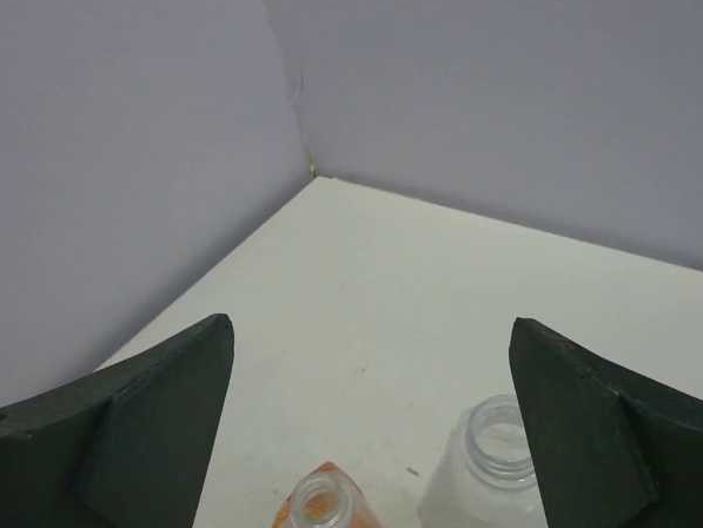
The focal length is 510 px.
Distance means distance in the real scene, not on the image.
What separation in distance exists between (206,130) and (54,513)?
25.36 inches

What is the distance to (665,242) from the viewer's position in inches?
21.82

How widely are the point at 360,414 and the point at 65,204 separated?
37.6 centimetres

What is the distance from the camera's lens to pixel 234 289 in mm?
674

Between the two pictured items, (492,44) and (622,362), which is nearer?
(622,362)

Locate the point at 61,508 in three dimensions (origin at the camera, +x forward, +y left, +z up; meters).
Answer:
(0.072, 0.040, -0.033)

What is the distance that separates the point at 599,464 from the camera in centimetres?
8.7

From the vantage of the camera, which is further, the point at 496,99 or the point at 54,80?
the point at 496,99

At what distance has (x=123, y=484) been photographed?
0.088m

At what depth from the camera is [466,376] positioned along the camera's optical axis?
19.84 inches

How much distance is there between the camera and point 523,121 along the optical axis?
1.863 feet

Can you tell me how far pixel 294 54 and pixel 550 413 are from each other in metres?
0.692

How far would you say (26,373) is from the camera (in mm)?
566

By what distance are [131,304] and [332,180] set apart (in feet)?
1.152

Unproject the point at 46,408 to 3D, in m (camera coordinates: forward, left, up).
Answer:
(0.082, 0.047, -0.022)

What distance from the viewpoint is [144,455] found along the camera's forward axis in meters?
0.095

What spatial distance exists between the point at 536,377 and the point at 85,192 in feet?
1.838

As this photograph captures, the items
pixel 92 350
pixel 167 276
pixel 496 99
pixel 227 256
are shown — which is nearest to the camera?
pixel 496 99

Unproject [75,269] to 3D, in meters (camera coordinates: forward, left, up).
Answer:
(0.579, 0.303, -0.006)

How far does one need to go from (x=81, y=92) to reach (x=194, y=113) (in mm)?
139

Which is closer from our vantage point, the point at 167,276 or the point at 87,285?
the point at 87,285

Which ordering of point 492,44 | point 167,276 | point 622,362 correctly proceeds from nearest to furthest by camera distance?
point 622,362, point 492,44, point 167,276

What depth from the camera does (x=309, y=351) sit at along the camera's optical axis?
57.1 cm
